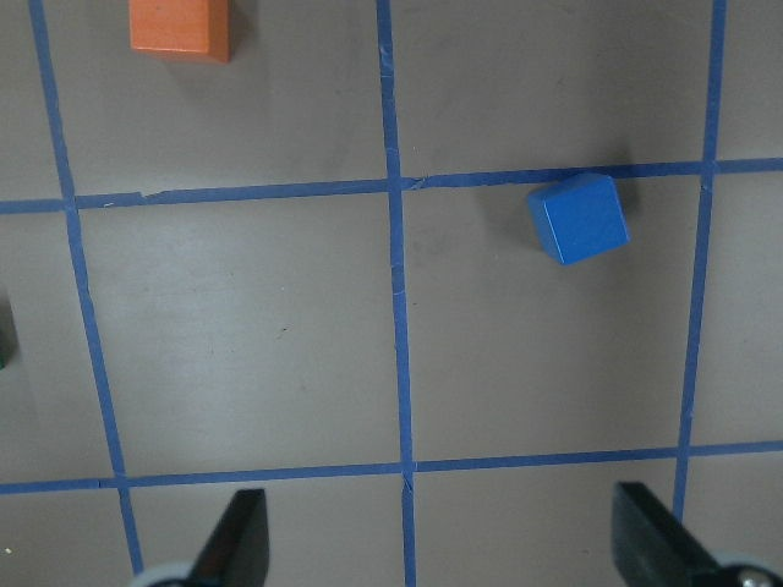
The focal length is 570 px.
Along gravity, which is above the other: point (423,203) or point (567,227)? Point (567,227) is higher.
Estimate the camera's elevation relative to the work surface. It's 43.0 cm up.
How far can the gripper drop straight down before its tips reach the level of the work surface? The tips are 29.0 cm up.
